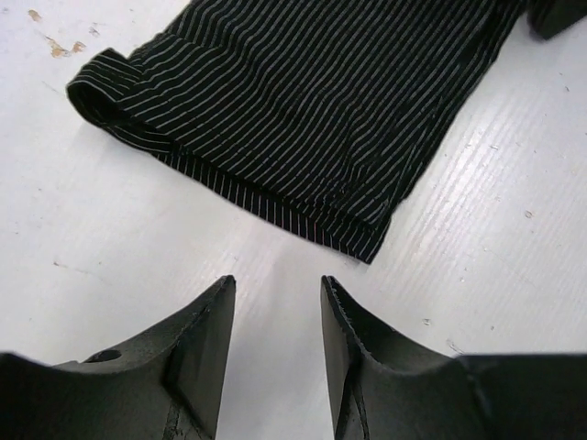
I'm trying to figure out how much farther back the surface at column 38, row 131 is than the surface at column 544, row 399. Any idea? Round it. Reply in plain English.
I'd say 20 cm.

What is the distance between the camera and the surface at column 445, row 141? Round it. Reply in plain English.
Close to 23 cm.

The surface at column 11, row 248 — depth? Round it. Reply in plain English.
Looks like 22 cm.

